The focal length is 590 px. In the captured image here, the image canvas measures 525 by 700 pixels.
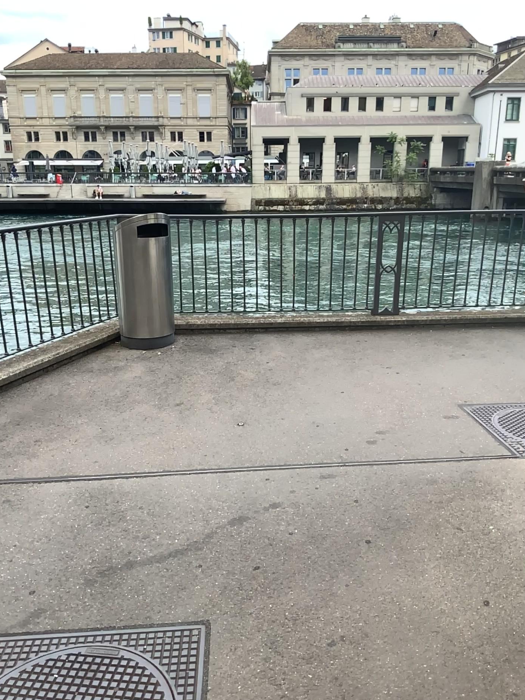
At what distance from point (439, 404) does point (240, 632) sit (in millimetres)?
2322

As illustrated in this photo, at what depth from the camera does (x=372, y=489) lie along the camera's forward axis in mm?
2923

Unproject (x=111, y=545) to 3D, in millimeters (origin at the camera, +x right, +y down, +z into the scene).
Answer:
(-648, 837, 2554)

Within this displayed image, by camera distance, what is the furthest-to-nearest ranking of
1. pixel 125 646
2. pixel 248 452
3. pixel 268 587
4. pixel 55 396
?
pixel 55 396
pixel 248 452
pixel 268 587
pixel 125 646

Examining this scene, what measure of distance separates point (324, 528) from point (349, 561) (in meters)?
0.24

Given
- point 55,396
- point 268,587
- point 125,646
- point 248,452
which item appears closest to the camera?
point 125,646

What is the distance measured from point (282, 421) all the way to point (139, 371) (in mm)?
1484

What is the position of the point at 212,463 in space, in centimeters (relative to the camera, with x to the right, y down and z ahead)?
(-27, 62, 322)

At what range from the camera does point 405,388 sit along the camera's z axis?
4247 millimetres

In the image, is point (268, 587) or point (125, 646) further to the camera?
point (268, 587)

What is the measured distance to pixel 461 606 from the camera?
2.14 m

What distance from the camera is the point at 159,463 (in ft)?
10.6

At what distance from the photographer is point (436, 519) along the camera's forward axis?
104 inches

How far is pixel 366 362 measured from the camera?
15.7 ft

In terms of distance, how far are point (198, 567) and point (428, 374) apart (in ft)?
8.78

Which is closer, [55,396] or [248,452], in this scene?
[248,452]

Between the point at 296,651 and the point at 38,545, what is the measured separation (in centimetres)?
124

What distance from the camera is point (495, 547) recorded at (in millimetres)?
2450

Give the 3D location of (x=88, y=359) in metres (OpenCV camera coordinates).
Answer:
(-1.45, 0.08, 4.95)

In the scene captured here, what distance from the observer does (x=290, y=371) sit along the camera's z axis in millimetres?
4655

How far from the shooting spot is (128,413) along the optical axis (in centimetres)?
390

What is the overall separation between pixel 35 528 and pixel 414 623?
5.47ft
